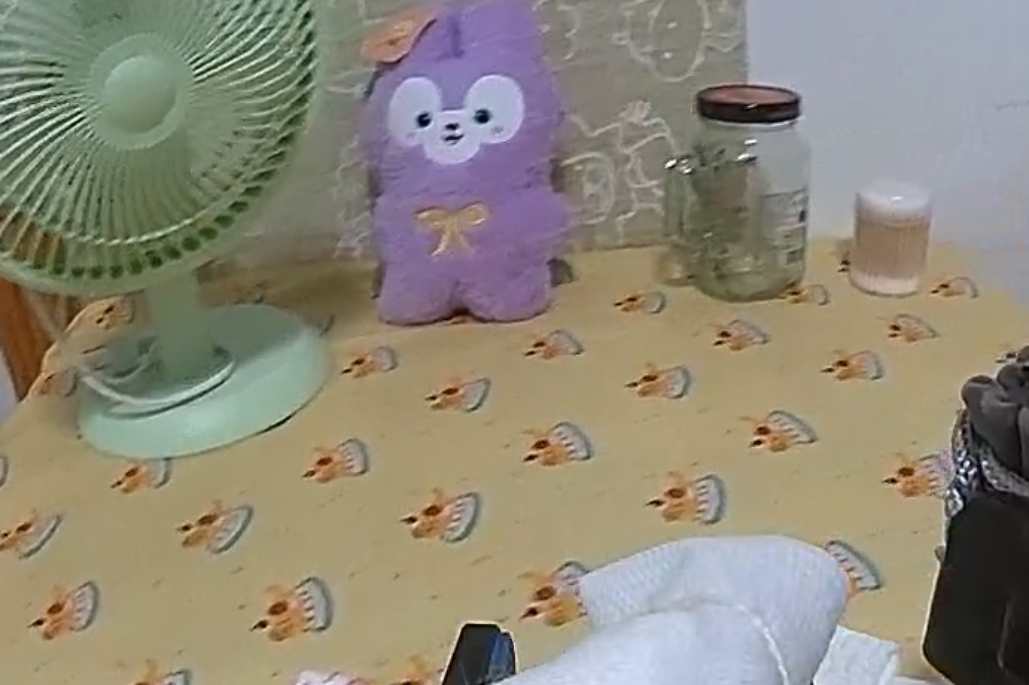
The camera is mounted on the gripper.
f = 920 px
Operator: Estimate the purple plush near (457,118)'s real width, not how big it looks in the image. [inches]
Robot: About 4.8 inches.
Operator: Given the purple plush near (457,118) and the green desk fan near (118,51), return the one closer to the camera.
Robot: It's the green desk fan.
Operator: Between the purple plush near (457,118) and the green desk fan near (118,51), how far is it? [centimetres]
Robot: Best guess: 26.5 centimetres.
